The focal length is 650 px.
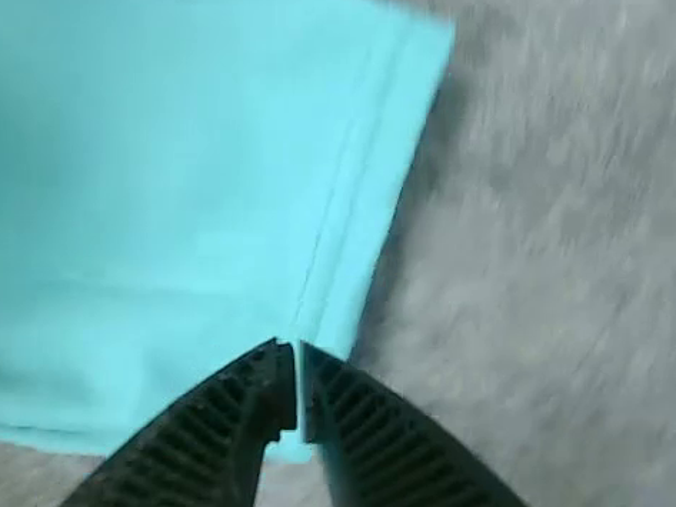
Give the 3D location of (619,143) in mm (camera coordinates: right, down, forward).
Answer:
(87, -34, 201)

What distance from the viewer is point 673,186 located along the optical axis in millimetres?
205

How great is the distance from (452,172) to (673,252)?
79mm

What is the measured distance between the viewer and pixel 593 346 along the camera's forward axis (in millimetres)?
215

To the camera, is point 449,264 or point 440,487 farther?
point 449,264

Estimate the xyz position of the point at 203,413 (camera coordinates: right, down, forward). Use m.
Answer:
(-0.022, 0.026, 0.106)

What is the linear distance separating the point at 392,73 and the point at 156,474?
0.424ft

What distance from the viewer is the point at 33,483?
0.214 metres

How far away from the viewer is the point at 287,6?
0.183m

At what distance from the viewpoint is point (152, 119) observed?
0.601 ft

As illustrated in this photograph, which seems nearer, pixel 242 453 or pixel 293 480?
pixel 242 453

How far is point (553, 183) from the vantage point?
202 mm

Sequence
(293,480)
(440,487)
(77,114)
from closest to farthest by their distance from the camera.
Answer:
(440,487)
(77,114)
(293,480)

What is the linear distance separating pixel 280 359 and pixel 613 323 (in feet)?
0.447

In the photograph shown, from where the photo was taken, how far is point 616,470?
228mm

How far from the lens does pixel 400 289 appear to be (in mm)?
206

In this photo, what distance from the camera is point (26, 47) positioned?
0.184m

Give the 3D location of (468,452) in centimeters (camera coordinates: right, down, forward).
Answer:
(1.9, 2.9, 9.5)

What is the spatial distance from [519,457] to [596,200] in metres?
0.092

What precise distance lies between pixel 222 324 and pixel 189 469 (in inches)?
3.84

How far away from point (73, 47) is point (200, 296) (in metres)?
0.077

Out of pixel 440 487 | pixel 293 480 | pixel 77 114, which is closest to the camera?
pixel 440 487

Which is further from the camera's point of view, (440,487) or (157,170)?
(157,170)
